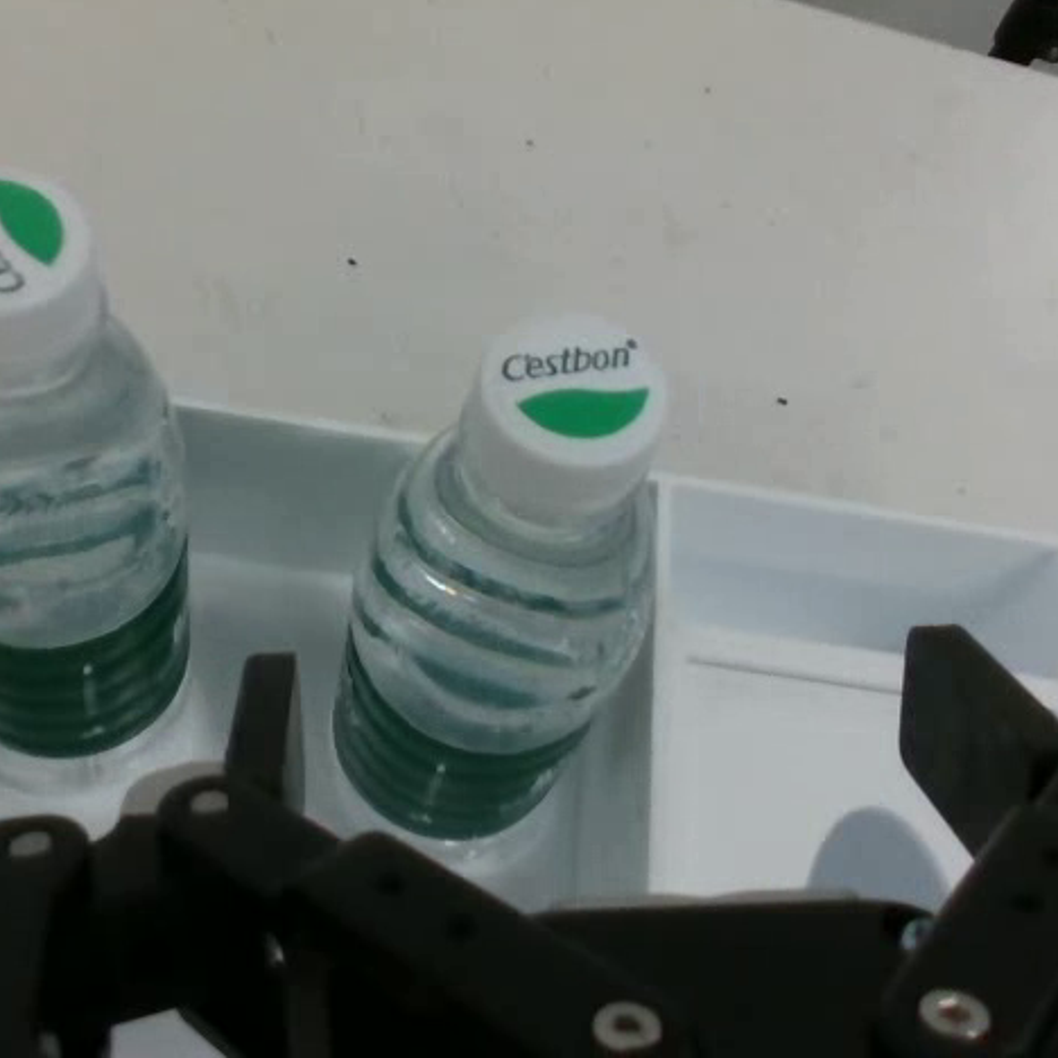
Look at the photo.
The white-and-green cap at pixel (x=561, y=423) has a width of 2.8 centimetres.
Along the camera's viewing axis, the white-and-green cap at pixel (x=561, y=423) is 20.6 centimetres out.
